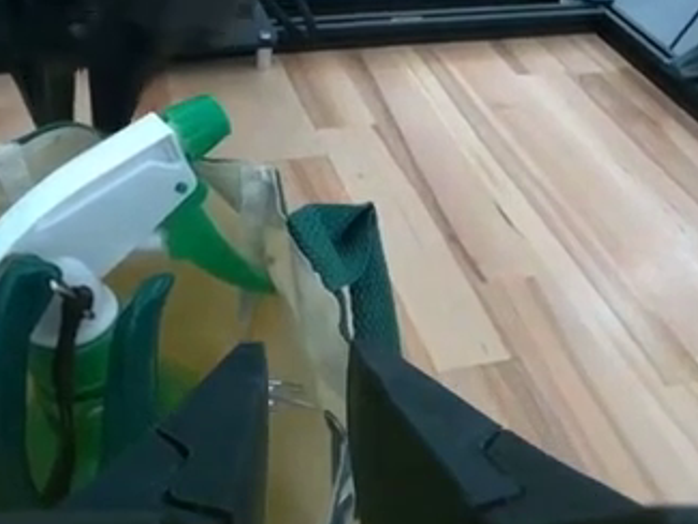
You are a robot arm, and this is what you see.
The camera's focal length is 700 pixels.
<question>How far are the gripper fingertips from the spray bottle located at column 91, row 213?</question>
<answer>Estimated at 92mm.</answer>
